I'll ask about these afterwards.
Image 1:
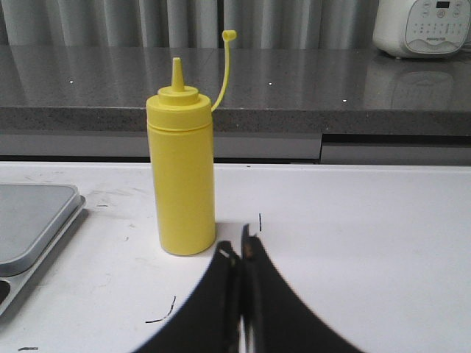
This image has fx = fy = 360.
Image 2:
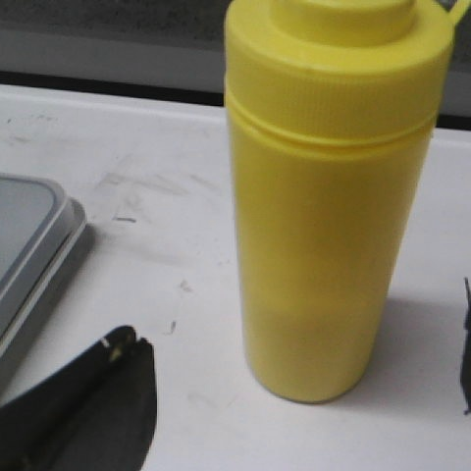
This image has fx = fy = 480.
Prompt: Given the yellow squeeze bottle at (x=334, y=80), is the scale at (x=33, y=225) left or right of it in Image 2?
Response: Left

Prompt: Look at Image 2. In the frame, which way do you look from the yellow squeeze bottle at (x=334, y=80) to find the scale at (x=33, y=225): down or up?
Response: Down

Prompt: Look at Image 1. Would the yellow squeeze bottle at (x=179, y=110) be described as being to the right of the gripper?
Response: No

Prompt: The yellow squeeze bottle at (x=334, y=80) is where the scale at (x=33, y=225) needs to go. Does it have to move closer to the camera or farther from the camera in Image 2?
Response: Closer

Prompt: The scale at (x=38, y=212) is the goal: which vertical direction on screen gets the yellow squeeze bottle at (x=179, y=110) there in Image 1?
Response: Down

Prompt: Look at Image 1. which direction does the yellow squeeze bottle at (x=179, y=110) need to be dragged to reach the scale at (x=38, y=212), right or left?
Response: Left

